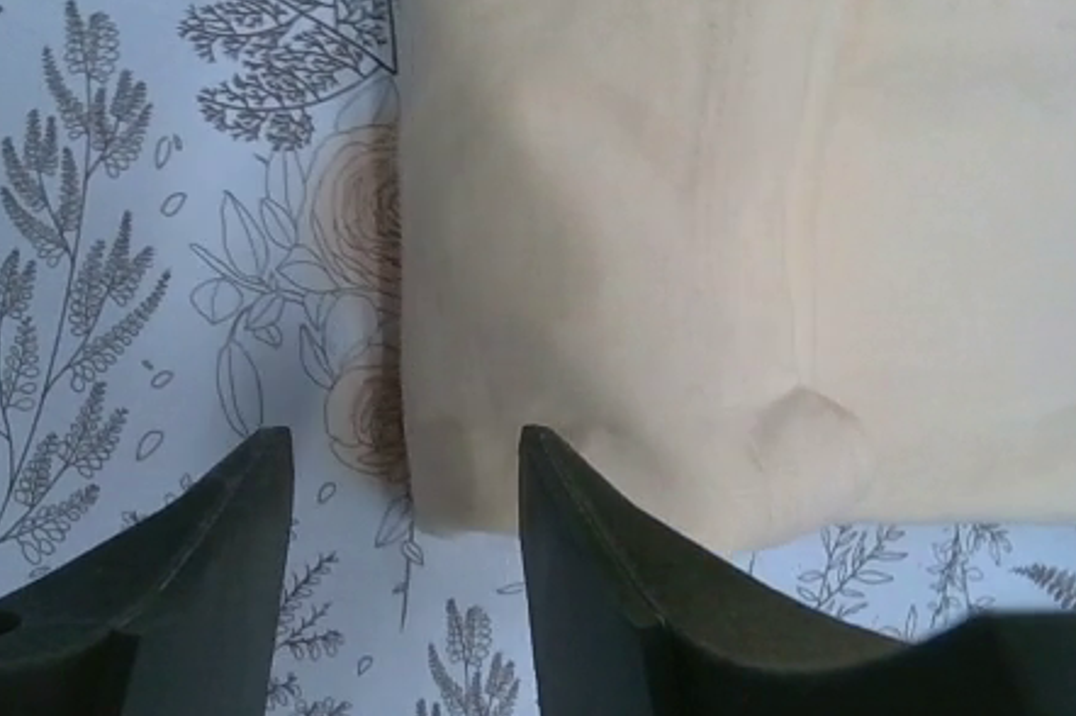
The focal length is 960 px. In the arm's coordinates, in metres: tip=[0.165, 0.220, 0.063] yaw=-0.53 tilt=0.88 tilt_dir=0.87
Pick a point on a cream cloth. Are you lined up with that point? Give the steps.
Cream cloth: at (792, 217)
Spot straight below the gripper: (357, 418)
Gap right in the picture ≈ 0.082 m
Gap up in the picture ≈ 0.041 m
Picture right, in the arm's axes = (cos(yaw), sin(yaw)) = (cos(-0.53), sin(-0.53)) = (0.863, -0.506)
Picture up, in the arm's axes = (-sin(yaw), cos(yaw)) = (0.506, 0.863)
Move = gap right × picture right + gap up × picture up = 0.082 × (0.863, -0.506) + 0.041 × (0.506, 0.863) = (0.092, -0.006) m
Target = tip + move = (0.165, 0.220) + (0.092, -0.006) = (0.257, 0.214) m
Distance to move = √(0.092² + (-0.006)²) = 0.092 m
Lined up (within 0.02 m)? 0.092 ≥ 0.02, so no
